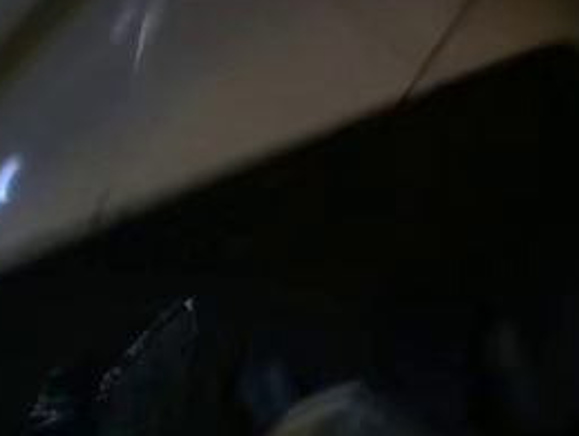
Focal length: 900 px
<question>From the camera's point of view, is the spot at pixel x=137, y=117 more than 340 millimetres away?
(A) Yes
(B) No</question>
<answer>A</answer>
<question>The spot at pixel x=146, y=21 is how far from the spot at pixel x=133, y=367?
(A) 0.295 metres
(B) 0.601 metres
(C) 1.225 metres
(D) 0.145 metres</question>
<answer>B</answer>
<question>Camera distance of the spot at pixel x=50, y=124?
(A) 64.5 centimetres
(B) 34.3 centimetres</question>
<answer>A</answer>
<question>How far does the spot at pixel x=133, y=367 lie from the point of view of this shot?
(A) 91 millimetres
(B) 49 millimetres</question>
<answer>A</answer>
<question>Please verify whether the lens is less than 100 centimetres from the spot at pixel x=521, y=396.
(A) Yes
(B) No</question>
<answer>A</answer>
